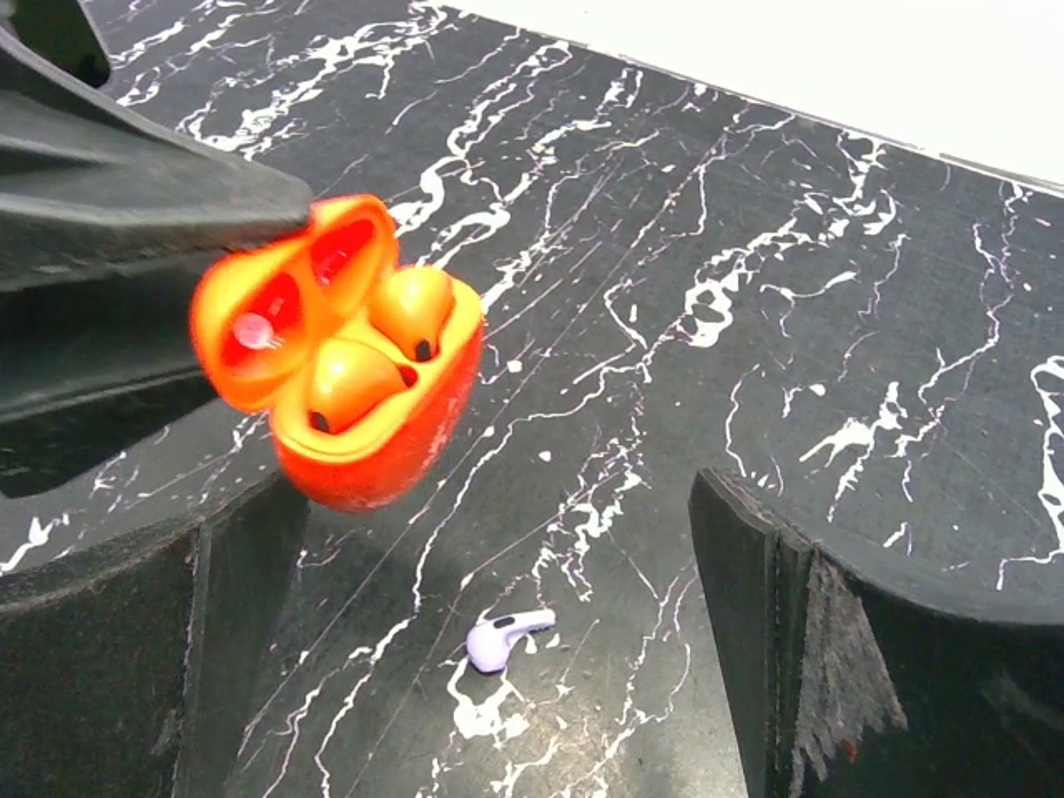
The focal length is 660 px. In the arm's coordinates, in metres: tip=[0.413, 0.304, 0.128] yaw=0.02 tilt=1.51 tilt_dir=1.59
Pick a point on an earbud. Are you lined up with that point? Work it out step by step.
Earbud: at (411, 306)
Spot straight below the gripper: (518, 616)
Error right in the image ≈ -0.012 m
Error up in the image ≈ 0.006 m
Image right, in the arm's axes = (cos(yaw), sin(yaw)) = (cos(0.02), sin(0.02)) = (1.000, 0.020)
Image up, in the arm's axes = (-sin(yaw), cos(yaw)) = (-0.020, 1.000)
Move = error right × image right + error up × image up = -0.012 × (1.000, 0.020) + 0.006 × (-0.020, 1.000) = (-0.012, 0.006) m
New position = tip + move = (0.413, 0.304) + (-0.012, 0.006) = (0.401, 0.310) m
Distance to move = √((-0.012)² + 0.006²) = 0.013 m
Lined up (within 0.02 m)? 0.013 < 0.02, so yes
